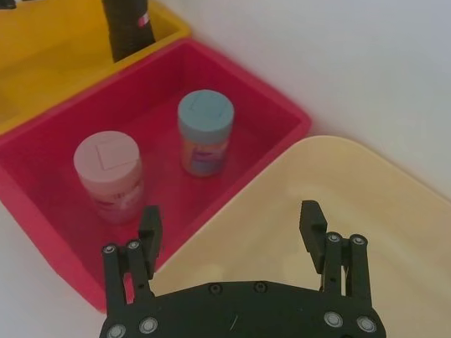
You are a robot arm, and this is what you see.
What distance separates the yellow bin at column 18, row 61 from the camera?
16.4 inches
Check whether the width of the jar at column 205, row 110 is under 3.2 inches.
yes
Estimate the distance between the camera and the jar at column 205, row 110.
11.4 inches
